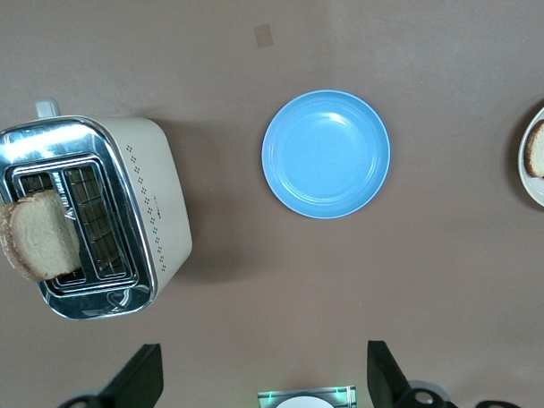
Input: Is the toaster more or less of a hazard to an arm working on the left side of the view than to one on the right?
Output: more
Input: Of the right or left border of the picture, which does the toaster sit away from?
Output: right
